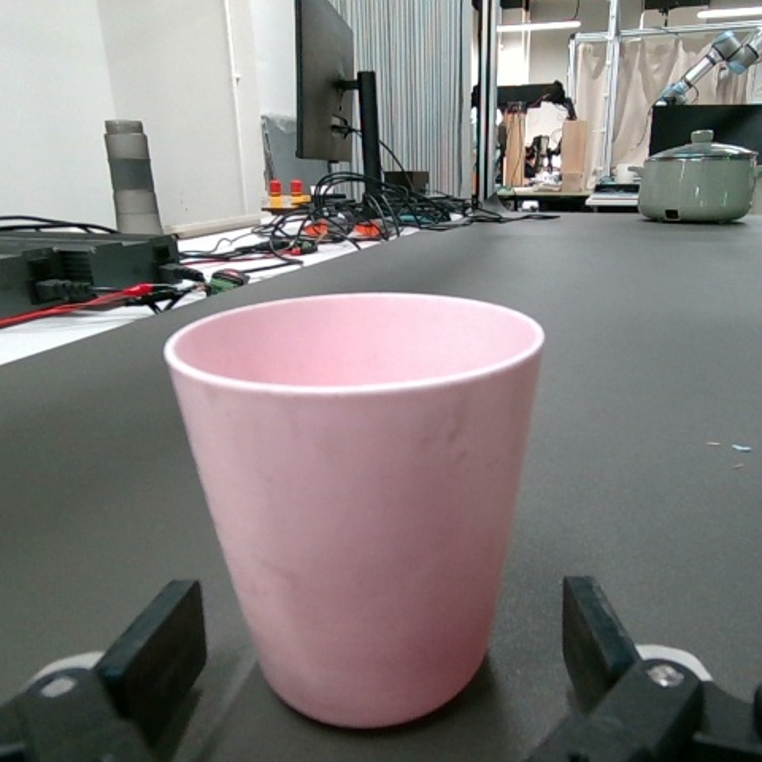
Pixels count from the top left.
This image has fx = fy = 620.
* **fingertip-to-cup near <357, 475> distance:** 81 mm
